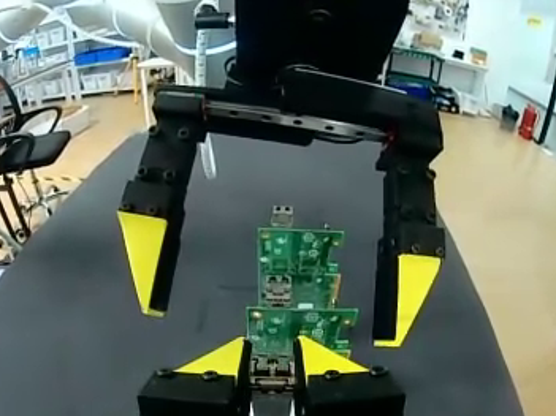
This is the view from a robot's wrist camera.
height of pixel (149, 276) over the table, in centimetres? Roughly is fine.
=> around 21 cm
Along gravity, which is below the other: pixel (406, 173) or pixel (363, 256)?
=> pixel (363, 256)
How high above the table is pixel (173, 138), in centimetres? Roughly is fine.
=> around 24 cm
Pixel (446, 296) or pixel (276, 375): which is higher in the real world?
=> pixel (276, 375)
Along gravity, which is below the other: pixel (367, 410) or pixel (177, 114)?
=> pixel (367, 410)
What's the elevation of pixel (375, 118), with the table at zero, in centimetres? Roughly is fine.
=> around 25 cm
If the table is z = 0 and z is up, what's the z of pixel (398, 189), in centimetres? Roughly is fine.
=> around 23 cm
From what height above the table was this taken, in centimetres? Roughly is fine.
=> around 29 cm
